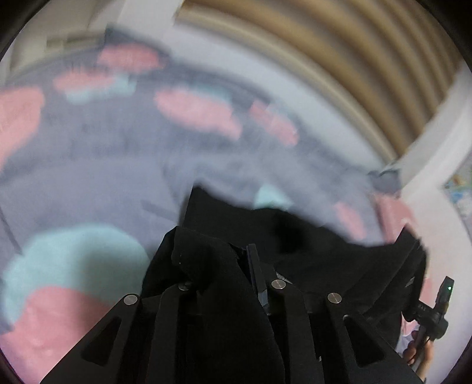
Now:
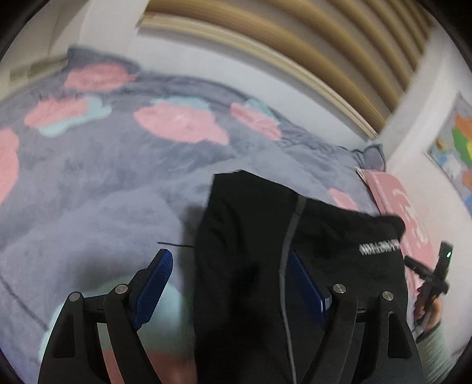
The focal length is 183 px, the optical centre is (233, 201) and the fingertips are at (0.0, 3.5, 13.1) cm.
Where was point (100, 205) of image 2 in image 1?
[101, 162]
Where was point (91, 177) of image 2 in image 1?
[101, 139]
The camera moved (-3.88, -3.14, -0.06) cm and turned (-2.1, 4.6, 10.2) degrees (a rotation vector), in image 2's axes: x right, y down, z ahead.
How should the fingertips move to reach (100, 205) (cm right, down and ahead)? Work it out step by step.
Same point in image 1: (101, 162)
Lens distortion: too large to triangulate
Depth by eye ≈ 18.7 cm
Right of the camera ≈ -16.8 cm
Down from the camera ≈ 0.5 cm
Offset = (right, down, depth) - fingertips = (-16.8, 0.5, 18.7) - (0.0, 3.5, 13.1) = (-16.8, -3.0, 5.6) cm
Would closing now pinch that exact spot? no
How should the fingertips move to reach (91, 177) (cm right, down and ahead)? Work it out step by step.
Same point in image 1: (101, 139)
Lens distortion: too large to triangulate
Depth by eye ≈ 20.3 cm
Right of the camera ≈ -20.3 cm
Down from the camera ≈ -3.4 cm
Offset = (right, down, depth) - fingertips = (-20.3, -3.4, 20.3) - (0.0, 3.5, 13.1) = (-20.3, -6.9, 7.2) cm
Would closing now pinch that exact spot? no
